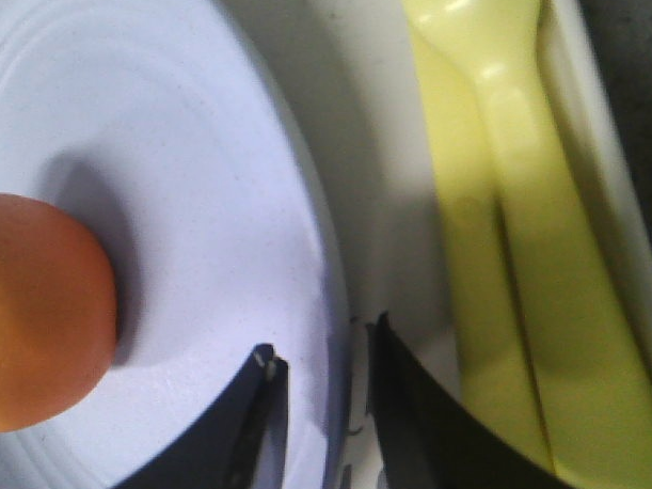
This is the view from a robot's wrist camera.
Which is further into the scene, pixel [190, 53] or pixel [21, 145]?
pixel [21, 145]
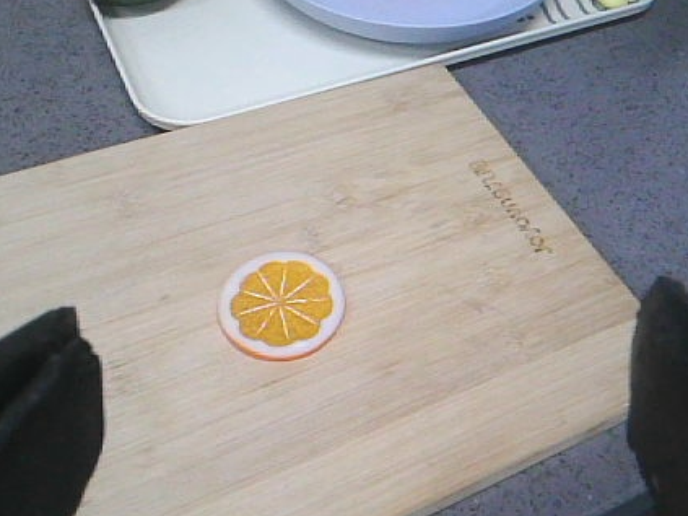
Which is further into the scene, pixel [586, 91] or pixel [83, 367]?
pixel [586, 91]
